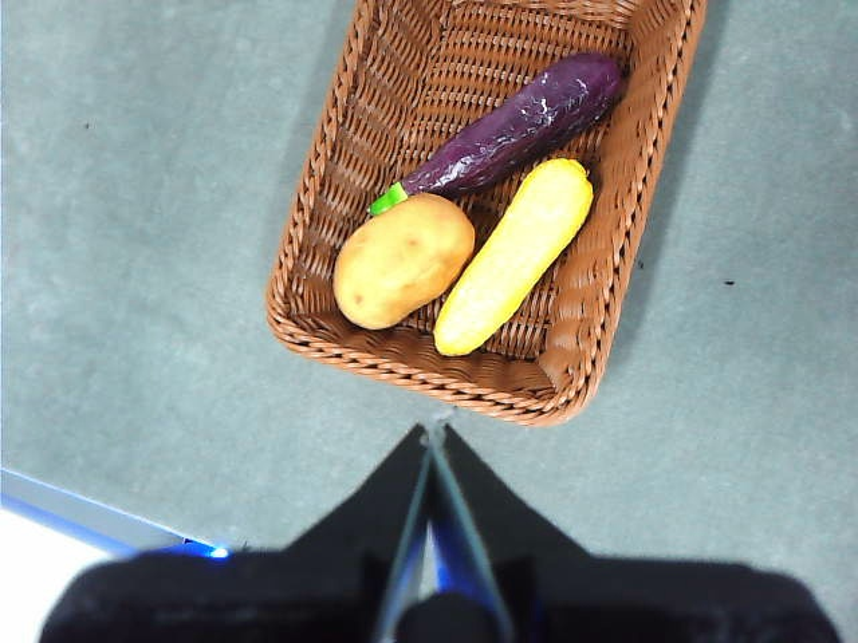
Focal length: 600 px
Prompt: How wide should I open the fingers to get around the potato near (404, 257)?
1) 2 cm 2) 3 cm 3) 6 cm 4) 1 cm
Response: 3)

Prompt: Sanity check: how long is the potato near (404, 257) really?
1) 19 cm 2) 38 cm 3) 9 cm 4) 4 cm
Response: 3)

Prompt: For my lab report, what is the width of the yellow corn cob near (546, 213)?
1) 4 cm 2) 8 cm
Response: 1)

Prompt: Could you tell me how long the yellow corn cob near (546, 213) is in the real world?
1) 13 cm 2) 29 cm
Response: 1)

